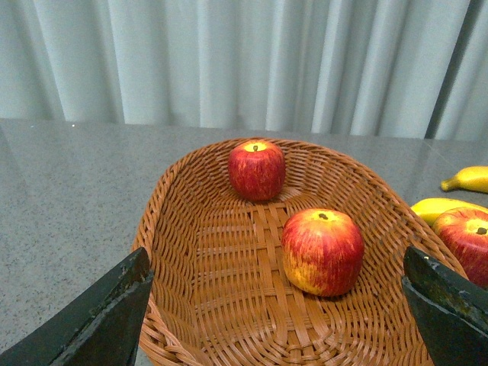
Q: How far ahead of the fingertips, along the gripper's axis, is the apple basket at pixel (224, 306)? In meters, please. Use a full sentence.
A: Along the gripper's pointing direction, the apple basket at pixel (224, 306) lies ahead of the fingertips by 0.086 meters.
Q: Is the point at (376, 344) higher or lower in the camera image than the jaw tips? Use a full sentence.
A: In the camera image, the point at (376, 344) appears lower than the jaw tips.
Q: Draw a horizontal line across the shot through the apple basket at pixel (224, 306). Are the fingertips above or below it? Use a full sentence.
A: The fingertips appear above the apple basket at pixel (224, 306) in the shot.
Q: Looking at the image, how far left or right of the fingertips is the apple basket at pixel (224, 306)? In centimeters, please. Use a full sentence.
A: Compared with the fingertips, the apple basket at pixel (224, 306) sits off to the side by 2.4 centimeters left.
